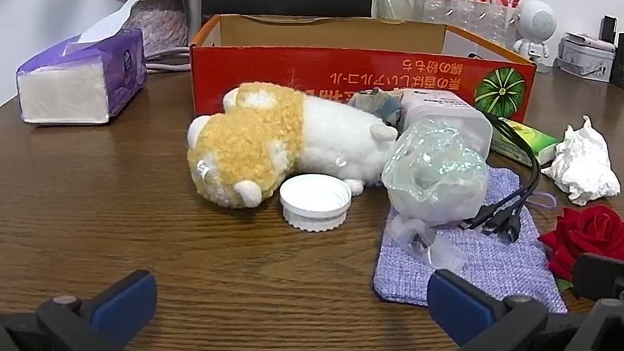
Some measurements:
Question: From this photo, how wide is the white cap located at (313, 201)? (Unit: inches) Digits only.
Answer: 1.6

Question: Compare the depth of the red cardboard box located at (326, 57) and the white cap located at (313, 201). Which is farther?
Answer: red cardboard box

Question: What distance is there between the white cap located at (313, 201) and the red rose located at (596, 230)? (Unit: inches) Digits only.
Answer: 6.6

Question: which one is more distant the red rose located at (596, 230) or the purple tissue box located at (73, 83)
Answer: purple tissue box

